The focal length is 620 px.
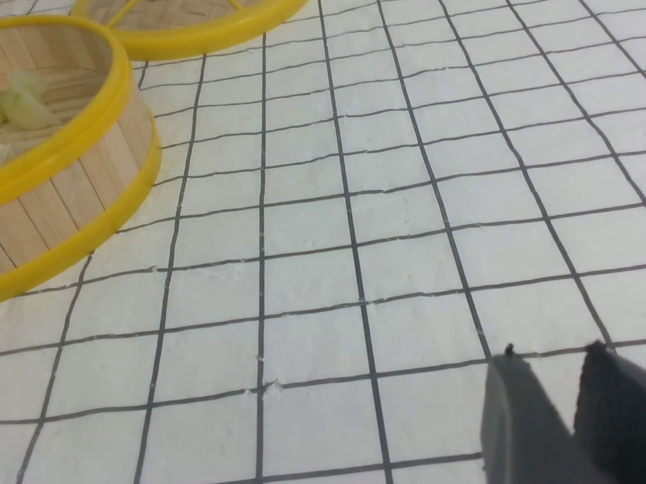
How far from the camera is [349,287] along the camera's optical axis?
0.30 metres

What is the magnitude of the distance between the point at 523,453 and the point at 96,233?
0.997 feet

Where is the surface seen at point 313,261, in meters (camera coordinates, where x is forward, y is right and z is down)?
(0.313, -0.005, 0.010)

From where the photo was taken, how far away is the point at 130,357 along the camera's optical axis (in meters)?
0.28

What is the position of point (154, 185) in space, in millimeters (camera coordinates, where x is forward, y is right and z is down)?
(381, -104, -35)

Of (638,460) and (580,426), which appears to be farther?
(580,426)

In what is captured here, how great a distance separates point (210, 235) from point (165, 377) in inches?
3.61

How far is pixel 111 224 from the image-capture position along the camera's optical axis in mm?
350

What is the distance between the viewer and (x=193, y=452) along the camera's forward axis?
245mm

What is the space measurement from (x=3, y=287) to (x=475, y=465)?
9.76 inches

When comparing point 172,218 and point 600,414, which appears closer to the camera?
point 600,414

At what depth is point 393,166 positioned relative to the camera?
1.183 ft

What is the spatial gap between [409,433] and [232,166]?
209 mm

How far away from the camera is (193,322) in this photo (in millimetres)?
294

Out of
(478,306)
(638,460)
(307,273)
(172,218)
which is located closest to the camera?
(638,460)

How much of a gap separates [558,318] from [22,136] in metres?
0.34

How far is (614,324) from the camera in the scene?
26.3cm

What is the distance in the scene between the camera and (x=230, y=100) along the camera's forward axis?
445 mm

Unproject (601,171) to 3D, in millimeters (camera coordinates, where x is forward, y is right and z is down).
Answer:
(333, 147, -37)

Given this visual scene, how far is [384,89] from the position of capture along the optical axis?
426mm

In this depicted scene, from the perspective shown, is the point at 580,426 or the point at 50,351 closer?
the point at 580,426

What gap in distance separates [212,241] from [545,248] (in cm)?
16.9

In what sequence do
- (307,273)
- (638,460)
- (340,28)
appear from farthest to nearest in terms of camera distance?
(340,28) > (307,273) > (638,460)
